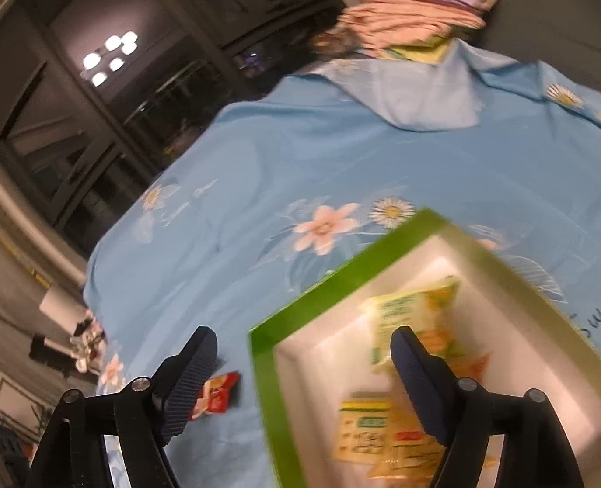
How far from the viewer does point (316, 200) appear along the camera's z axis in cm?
47.5

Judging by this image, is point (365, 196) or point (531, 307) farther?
point (365, 196)

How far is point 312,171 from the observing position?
0.550m

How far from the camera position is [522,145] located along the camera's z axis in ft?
0.963

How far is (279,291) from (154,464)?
1.091ft

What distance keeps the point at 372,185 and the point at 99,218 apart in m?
1.396

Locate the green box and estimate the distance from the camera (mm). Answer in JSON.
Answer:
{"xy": [268, 374], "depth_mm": 211}

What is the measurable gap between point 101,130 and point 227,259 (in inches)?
41.15

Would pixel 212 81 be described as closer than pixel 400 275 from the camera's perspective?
No

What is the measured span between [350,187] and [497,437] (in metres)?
0.406

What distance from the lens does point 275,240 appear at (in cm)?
46.5

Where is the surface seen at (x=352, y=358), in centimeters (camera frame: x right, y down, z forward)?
(4.9, 10.9, 23.9)

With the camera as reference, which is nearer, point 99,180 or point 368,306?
point 368,306

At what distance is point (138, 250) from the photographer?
614 mm

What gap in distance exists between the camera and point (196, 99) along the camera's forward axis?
3.527 ft

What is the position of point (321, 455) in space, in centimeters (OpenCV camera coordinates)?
(1.7, 17.8, 17.6)

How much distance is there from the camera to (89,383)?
1.074m

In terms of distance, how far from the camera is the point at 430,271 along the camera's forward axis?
0.827ft

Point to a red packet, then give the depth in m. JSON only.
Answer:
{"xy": [220, 391], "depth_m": 0.273}
